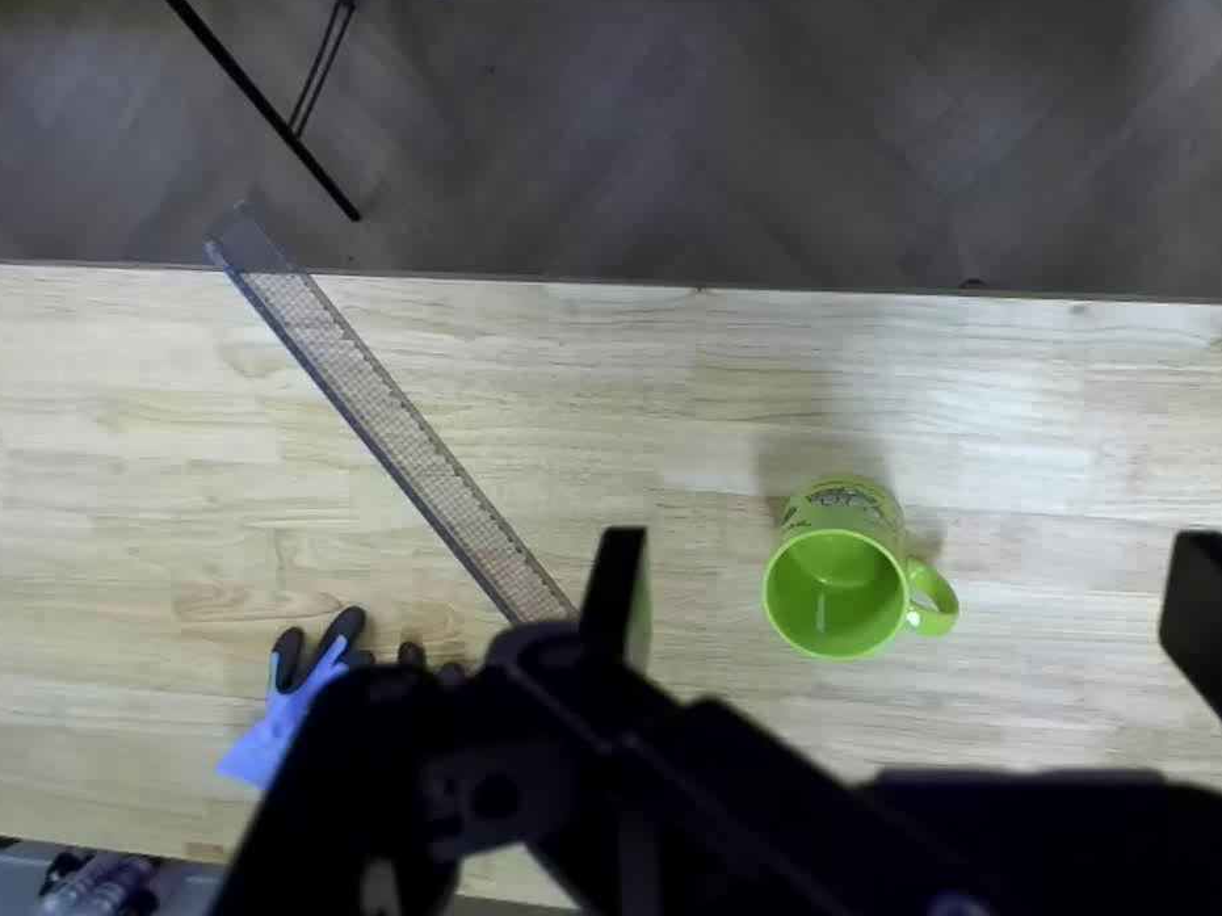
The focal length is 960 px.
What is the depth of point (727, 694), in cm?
70.2
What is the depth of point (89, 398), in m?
0.708
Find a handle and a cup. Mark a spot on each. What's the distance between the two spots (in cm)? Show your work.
Handle: at (928, 622), depth ≈ 57.2 cm
Cup: at (847, 583), depth ≈ 64.6 cm
Difference across the image ≈ 4.2 cm
Depth difference = 64.6 − 57.2 = 7.4 cm
Straight-line distance = √(difference across the image² + depth difference²) = √(4.2² + 7.4²) = 8.5 cm
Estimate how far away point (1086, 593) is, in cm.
63.5
